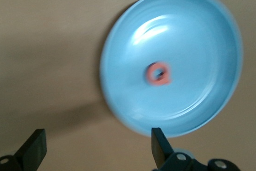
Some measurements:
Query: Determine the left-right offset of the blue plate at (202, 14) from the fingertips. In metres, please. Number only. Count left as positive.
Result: -0.137
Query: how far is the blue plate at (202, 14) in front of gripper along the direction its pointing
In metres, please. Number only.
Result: 0.092
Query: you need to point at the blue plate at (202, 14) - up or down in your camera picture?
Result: up
